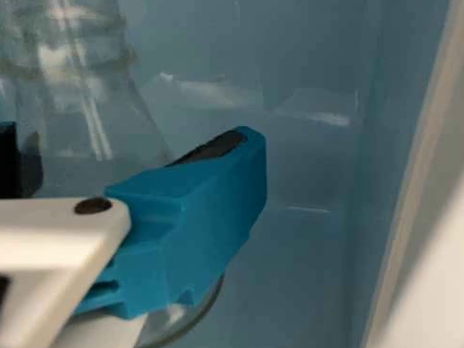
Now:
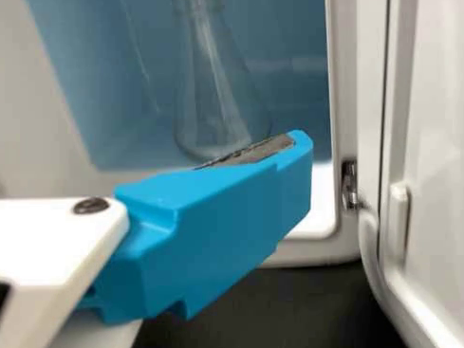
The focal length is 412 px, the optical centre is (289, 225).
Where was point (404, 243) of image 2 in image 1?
out of view
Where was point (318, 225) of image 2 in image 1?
out of view
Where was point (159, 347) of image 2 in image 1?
out of view
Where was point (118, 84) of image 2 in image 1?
out of view
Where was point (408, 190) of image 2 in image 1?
out of view
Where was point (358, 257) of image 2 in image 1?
out of view
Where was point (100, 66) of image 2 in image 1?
out of view
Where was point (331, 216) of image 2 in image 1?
out of view
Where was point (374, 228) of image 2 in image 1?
out of view
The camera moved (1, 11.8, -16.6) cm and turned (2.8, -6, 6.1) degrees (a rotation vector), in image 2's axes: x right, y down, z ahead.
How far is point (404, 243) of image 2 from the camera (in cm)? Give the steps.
Same point in image 1: out of view, so can't triangulate
Estimated depth ≈ 19.6 cm
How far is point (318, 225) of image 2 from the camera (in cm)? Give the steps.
Same point in image 1: out of view, so can't triangulate
Estimated depth ≈ 26.6 cm
